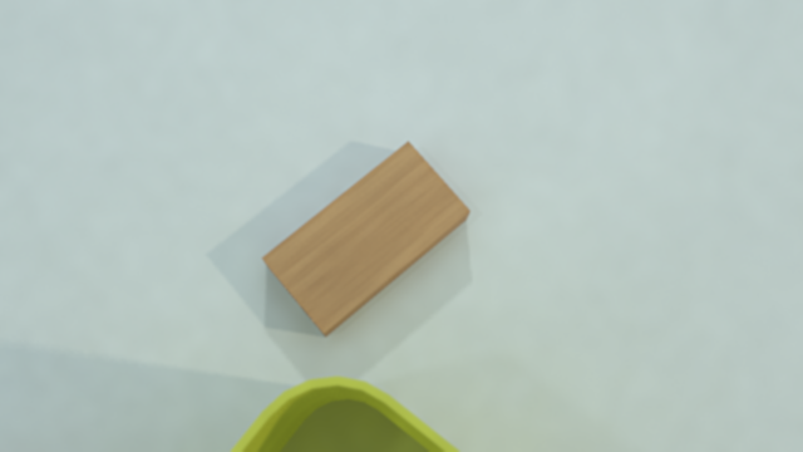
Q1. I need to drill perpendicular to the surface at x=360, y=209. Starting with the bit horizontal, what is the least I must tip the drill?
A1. 90°

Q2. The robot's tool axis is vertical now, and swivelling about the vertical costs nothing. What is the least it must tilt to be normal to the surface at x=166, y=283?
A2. 0°

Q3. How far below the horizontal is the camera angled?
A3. 76°

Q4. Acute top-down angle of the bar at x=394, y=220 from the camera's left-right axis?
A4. 40°

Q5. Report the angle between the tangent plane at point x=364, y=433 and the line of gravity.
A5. 90°

